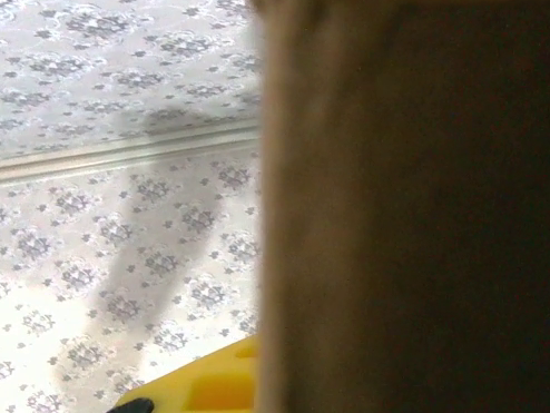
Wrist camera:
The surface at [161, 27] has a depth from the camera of 39 centimeters.
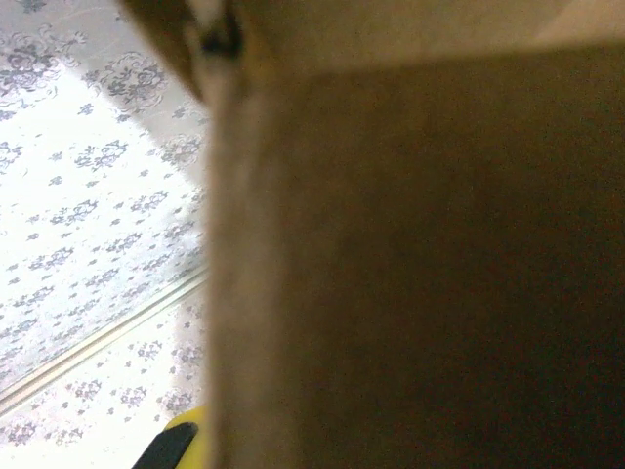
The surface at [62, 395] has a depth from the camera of 71 centimeters.
